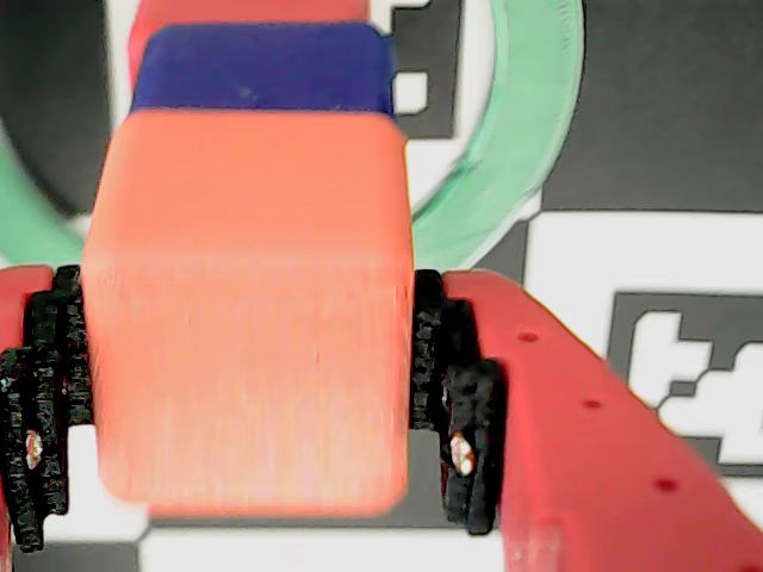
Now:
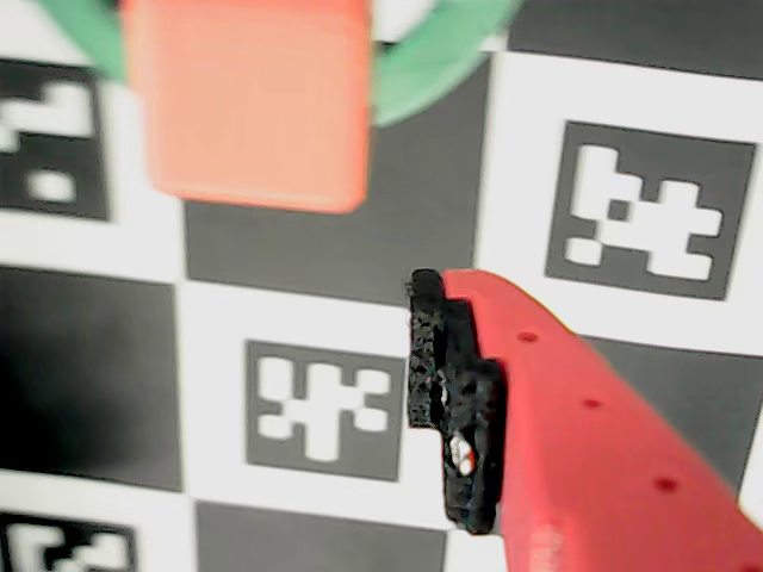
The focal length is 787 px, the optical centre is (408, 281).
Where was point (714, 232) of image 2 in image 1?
out of view
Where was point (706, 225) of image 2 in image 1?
out of view
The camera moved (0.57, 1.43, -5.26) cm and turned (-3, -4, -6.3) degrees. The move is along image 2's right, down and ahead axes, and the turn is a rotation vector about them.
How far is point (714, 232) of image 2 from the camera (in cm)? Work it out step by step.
Match in image 1: out of view, so can't triangulate
Depth by eye ≈ 15.8 cm
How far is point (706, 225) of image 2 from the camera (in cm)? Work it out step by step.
Match in image 1: out of view, so can't triangulate
Depth by eye ≈ 15.7 cm
